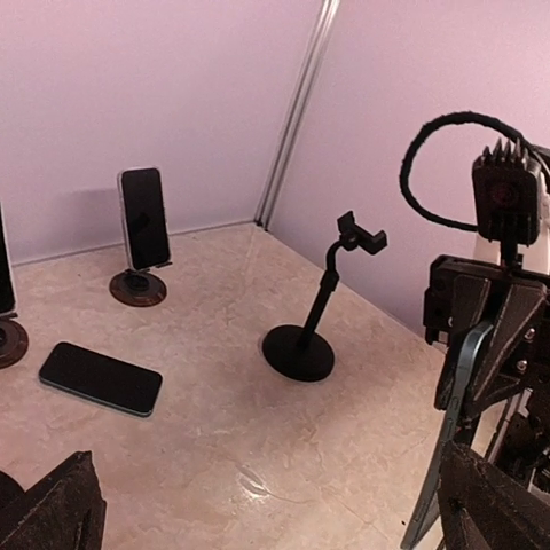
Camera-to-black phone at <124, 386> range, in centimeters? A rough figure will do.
Roughly 45cm.

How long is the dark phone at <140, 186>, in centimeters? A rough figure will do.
About 14cm, I think.

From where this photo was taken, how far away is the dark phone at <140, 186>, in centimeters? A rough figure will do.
I'd estimate 56cm.

